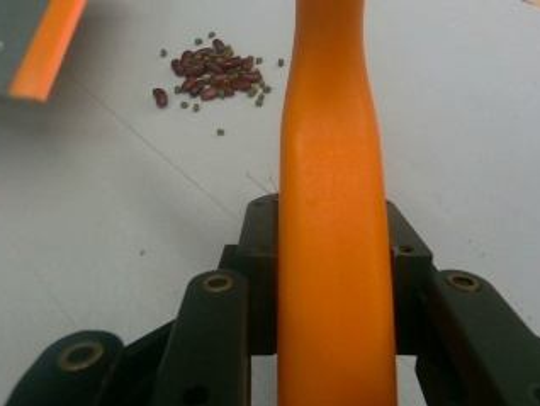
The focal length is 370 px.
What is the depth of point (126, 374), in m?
0.060
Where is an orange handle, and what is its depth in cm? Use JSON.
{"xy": [337, 333], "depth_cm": 6.9}
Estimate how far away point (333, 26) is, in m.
0.093
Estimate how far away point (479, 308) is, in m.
0.064
